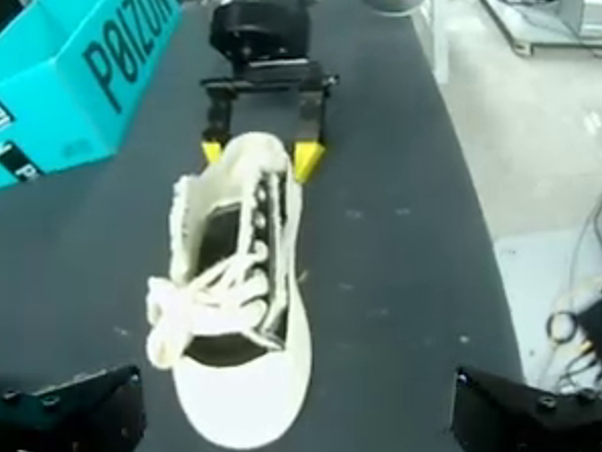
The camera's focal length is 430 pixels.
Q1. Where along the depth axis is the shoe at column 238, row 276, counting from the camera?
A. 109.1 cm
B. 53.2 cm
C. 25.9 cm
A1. C. 25.9 cm

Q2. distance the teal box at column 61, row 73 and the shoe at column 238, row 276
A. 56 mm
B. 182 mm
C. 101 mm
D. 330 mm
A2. D. 330 mm

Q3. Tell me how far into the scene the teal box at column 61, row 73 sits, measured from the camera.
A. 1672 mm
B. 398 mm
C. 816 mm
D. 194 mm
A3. B. 398 mm

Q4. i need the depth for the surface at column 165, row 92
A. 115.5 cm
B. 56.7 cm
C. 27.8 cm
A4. B. 56.7 cm

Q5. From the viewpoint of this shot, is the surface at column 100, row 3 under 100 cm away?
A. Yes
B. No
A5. A. Yes

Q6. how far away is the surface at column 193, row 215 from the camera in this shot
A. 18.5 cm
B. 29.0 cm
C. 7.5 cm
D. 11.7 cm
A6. B. 29.0 cm

